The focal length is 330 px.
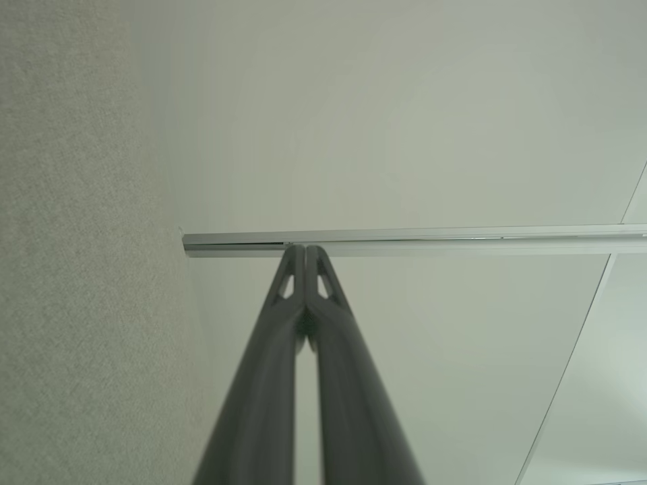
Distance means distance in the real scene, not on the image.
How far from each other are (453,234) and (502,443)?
0.834 m

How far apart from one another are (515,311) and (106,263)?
2.940 ft

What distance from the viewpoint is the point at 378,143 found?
26.35 inches

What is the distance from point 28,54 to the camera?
0.585 ft

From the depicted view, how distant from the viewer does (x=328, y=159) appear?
67.9 cm

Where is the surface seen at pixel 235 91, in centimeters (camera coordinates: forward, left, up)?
(61.3, 16.6, 28.9)

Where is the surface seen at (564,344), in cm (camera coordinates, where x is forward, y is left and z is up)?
(89.8, -64.4, -27.3)

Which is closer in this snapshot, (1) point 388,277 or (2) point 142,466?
(2) point 142,466

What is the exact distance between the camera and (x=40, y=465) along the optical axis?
0.589ft

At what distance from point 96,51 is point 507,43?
662 mm

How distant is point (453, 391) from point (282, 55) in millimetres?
966

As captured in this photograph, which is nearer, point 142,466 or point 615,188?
point 142,466

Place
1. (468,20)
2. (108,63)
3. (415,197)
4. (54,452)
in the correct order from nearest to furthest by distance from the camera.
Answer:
(54,452) → (108,63) → (468,20) → (415,197)

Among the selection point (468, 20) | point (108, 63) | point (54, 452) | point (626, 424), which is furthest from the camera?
point (626, 424)

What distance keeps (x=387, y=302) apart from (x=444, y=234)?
0.706 ft

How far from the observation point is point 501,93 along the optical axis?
637 mm

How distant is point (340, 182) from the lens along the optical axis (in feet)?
2.310

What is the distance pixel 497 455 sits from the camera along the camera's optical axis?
1.158 metres

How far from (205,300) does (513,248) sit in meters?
0.741

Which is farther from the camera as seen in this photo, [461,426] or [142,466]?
[461,426]

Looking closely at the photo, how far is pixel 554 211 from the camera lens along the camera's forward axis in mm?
757

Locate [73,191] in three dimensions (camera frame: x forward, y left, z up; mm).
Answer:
(214, 168, 34)

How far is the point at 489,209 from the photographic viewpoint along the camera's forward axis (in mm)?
747
